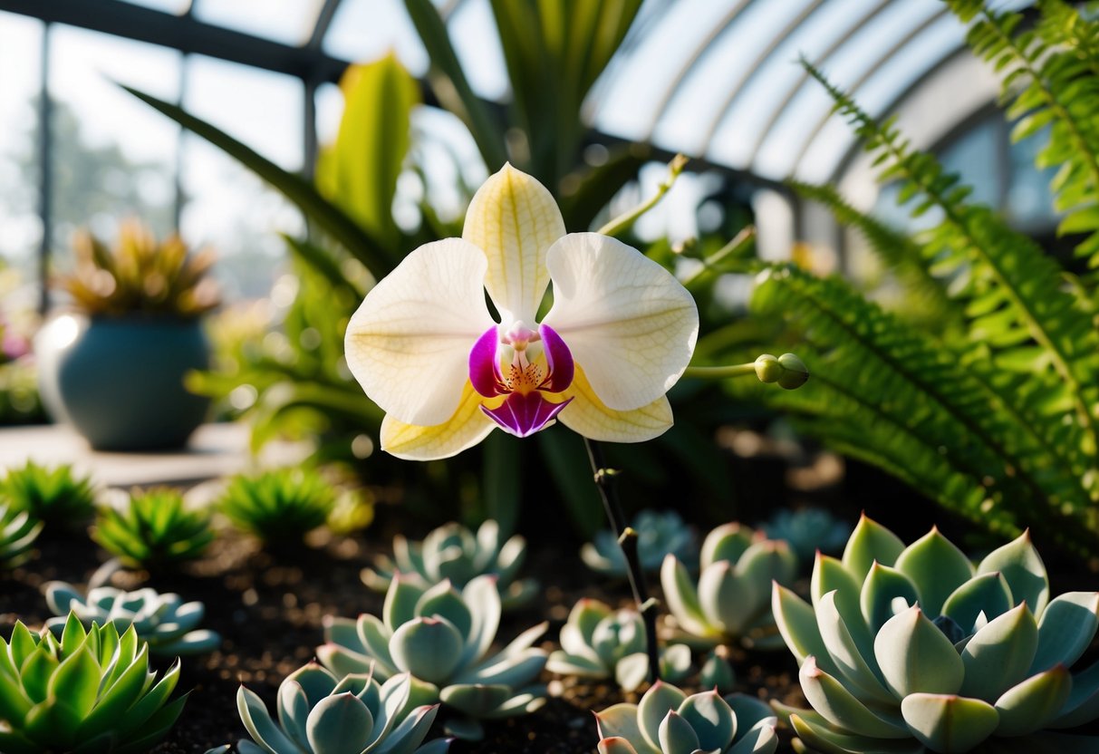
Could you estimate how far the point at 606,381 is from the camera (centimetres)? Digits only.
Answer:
27.1
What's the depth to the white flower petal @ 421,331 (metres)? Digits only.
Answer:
0.271
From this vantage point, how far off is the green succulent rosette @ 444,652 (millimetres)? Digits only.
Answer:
334
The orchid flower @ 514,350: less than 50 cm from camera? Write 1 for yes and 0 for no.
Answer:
1
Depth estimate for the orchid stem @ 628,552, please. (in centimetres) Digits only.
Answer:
29.7
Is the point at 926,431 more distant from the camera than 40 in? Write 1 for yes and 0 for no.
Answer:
0
